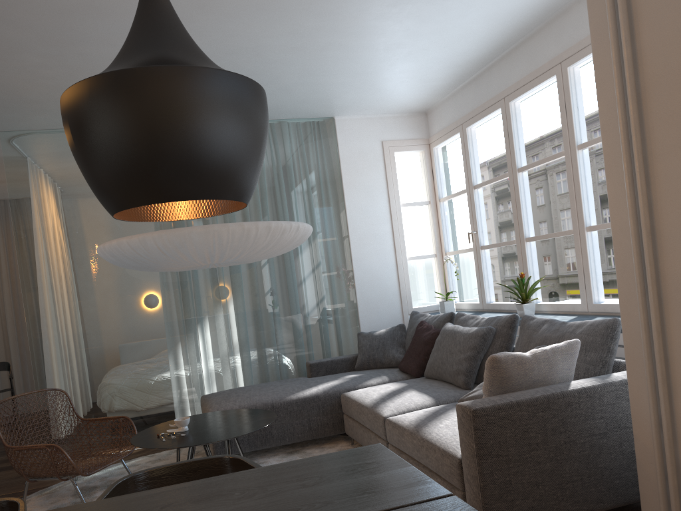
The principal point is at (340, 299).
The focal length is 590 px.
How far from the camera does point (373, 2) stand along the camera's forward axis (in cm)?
337

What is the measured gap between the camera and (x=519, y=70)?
14.1 ft

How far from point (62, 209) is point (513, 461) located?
4.20 meters

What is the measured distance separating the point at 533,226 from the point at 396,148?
31.9m

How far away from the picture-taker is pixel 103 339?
503 centimetres

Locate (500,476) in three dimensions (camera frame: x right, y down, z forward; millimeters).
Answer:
(658, 725, 2418)

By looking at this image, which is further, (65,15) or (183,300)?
(183,300)

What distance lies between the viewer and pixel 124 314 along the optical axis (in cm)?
507

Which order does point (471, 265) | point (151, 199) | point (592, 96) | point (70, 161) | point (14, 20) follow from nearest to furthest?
point (151, 199) → point (14, 20) → point (70, 161) → point (592, 96) → point (471, 265)

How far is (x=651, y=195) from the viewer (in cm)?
208

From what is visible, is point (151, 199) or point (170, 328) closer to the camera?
point (151, 199)

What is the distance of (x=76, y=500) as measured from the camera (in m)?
3.88

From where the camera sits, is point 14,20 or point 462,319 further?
point 462,319

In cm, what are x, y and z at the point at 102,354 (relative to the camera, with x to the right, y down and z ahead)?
(-204, 47, 502)

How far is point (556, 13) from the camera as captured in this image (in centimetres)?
382

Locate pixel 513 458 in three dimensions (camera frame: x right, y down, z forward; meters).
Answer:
(0.72, 0.66, 2.43)

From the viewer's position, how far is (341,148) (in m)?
5.60

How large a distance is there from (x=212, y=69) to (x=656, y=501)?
2206 mm

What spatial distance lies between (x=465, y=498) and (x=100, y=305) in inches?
145

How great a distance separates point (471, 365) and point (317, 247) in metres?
2.23

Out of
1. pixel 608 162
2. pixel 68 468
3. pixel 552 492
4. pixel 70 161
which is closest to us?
pixel 608 162

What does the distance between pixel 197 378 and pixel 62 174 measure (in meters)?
2.07

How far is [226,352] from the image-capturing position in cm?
531
